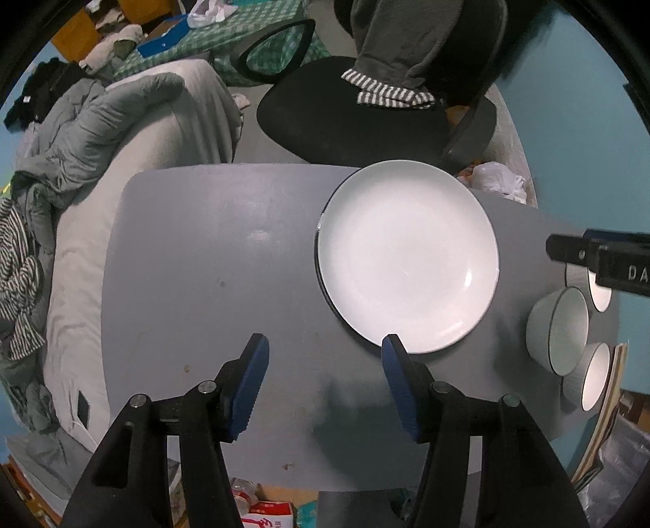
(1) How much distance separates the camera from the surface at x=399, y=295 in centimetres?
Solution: 23.8 centimetres
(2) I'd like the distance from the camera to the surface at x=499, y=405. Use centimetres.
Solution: 6.2 centimetres
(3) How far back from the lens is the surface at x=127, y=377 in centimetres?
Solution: 22.6 centimetres
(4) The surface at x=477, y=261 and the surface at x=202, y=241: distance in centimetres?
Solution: 29.3 centimetres
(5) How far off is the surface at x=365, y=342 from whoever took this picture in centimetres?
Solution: 24.0 centimetres
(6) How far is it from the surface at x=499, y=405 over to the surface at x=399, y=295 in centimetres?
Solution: 17.8 centimetres
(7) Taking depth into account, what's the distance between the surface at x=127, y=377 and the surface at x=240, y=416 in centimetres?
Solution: 28.6 centimetres
